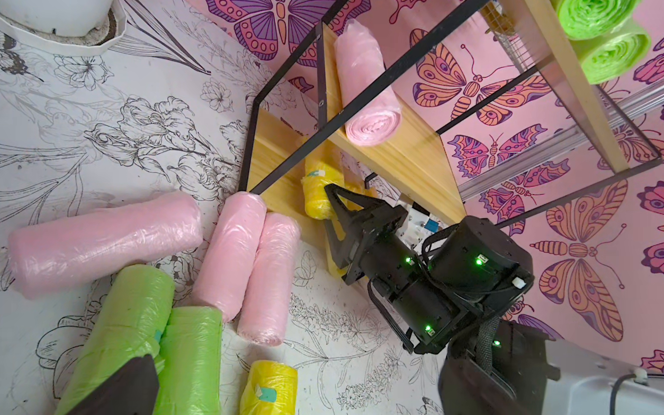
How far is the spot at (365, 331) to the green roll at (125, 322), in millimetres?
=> 346
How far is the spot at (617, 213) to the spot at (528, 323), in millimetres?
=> 293
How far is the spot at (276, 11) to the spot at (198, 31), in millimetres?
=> 153
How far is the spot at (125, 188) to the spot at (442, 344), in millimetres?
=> 358
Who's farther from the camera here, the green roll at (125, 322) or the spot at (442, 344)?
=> spot at (442, 344)
